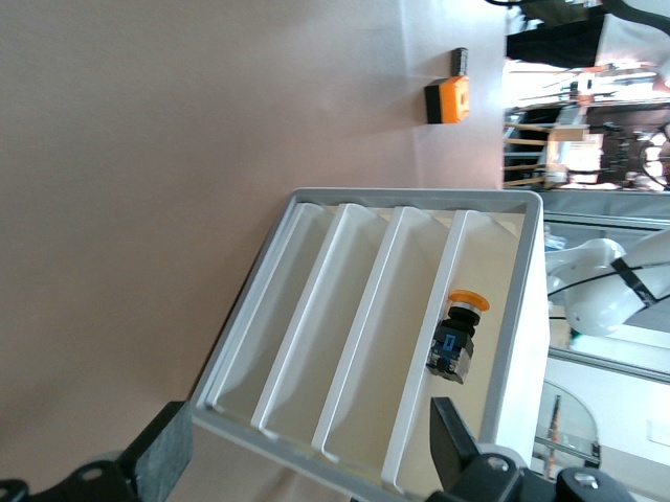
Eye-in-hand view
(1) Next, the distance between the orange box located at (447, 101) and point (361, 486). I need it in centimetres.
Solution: Around 71.2 centimetres, point to point.
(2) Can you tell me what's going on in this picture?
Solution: A robot gripper's black fingers reach in around a pale divided tray that holds a black part with an orange top, while a small orange and black object lies on the plain surface beside it.
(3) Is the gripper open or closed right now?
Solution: The gripper is open, with its fingers spread well apart.
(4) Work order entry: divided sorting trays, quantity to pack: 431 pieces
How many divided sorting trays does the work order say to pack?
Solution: The work order says to pack 431 pieces.
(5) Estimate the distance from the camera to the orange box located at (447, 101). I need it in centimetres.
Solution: Its depth is about 79.5 centimetres.
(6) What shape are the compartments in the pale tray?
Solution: Long, narrow rectangles
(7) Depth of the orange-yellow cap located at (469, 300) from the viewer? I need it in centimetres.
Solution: 37.2 centimetres or so.
